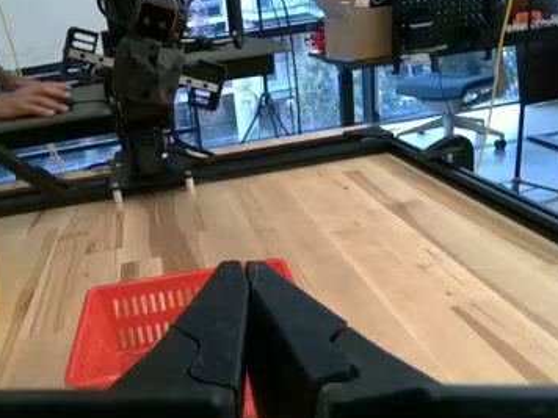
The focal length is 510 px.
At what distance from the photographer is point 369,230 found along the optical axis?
0.565 meters

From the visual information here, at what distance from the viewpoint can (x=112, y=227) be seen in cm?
61.9

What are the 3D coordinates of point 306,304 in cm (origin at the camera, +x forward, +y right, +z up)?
(8.4, 0.4, -1.5)

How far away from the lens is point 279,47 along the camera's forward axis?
116.9 centimetres

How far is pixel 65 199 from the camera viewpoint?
2.324 ft

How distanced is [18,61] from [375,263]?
9.936 feet

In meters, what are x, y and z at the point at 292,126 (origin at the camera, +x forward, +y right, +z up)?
(3.683, 0.084, 0.597)

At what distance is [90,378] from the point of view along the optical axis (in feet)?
0.996

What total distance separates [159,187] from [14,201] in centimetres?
21.4

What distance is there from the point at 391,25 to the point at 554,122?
197.7 cm

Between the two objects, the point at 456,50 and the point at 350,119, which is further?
the point at 350,119

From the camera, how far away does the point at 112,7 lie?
1.939ft

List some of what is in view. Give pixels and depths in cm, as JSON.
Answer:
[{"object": "table", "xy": [43, 282], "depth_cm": 50.0}, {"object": "red basket", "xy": [144, 324], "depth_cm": 38.0}]

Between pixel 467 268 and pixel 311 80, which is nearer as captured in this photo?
pixel 467 268

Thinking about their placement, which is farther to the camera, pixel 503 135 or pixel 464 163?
pixel 503 135

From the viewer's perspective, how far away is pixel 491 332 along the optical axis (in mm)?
395

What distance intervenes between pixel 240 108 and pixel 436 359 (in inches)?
129.84

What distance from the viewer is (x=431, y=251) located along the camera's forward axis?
512 millimetres
